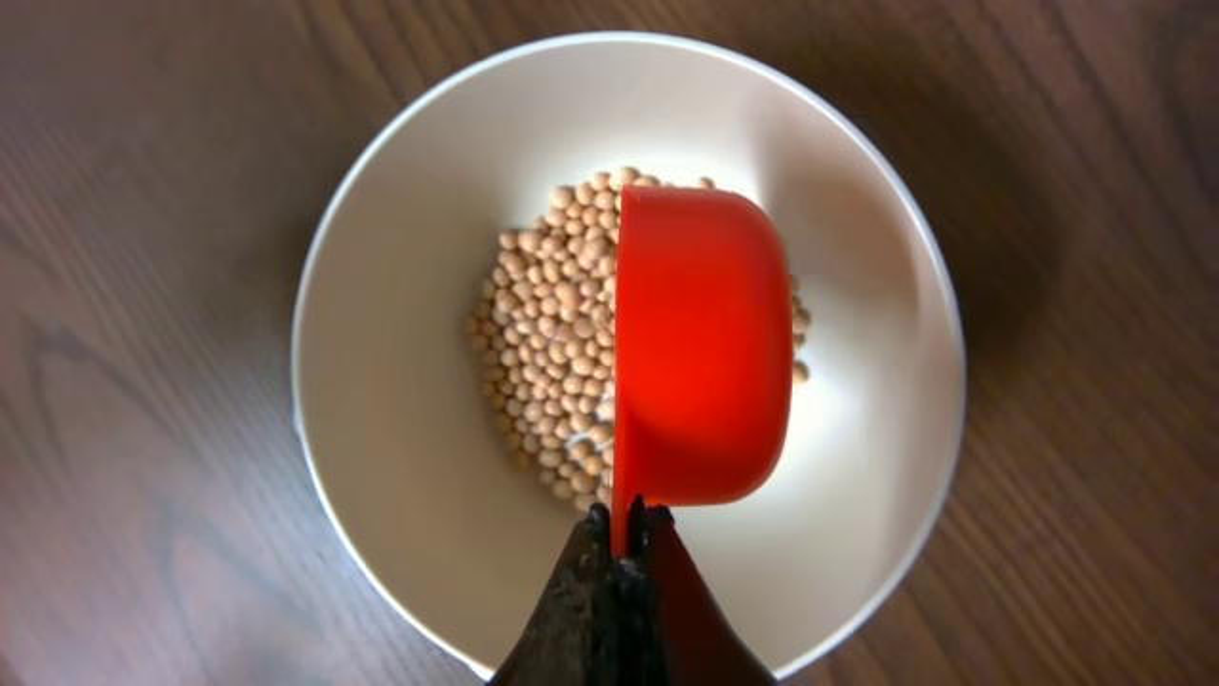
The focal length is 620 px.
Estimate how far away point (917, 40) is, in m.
0.22
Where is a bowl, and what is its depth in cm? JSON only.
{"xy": [581, 103], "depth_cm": 16.5}
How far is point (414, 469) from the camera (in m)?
0.19
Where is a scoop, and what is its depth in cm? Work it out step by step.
Pixel: (705, 284)
Opposite edges: (700, 503), (707, 191)
Size in the image = √((707 − 700)² + (503 − 191)²) = 312 px
True size ≈ 5.4 cm
Distance from the camera = focal length × true size / size in the image = 620 × 5.4 / 312 = 10.7 cm
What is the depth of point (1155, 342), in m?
0.22
